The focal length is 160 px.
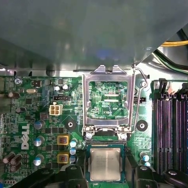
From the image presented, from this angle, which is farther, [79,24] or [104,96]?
[104,96]

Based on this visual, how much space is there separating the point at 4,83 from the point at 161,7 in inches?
6.37

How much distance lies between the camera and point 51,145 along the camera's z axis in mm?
160

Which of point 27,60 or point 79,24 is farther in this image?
point 27,60

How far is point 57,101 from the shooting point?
16.3 cm

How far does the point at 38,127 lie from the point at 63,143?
29 millimetres

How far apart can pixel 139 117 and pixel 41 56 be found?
0.113 meters

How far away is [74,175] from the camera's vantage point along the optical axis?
0.096m

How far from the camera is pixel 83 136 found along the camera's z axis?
16.0 centimetres

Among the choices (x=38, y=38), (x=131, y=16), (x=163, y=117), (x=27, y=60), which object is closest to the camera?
(x=131, y=16)

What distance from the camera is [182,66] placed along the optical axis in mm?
164

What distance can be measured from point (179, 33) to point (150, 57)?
45 millimetres

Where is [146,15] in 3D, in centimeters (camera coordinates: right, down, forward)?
(2.1, -3.1, 6.1)

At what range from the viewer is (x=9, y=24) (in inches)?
2.82

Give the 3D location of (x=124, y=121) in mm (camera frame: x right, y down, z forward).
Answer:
(31, 28, 157)

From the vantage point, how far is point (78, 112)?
0.163 metres

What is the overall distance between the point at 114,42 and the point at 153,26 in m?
0.025

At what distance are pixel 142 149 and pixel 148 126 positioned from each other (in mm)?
25

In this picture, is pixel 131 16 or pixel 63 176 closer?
pixel 131 16

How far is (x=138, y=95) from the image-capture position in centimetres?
14.9

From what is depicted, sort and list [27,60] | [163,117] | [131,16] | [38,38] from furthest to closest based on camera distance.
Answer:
[163,117] → [27,60] → [38,38] → [131,16]

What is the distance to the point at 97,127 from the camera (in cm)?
15.6

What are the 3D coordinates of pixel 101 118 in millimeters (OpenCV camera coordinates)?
(8, 26, 163)
